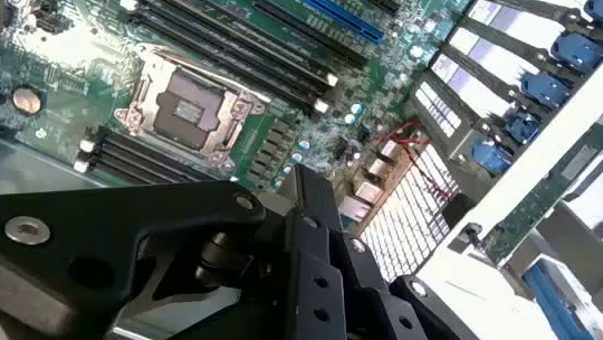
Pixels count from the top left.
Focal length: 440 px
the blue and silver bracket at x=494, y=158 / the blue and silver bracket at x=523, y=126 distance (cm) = 2.0
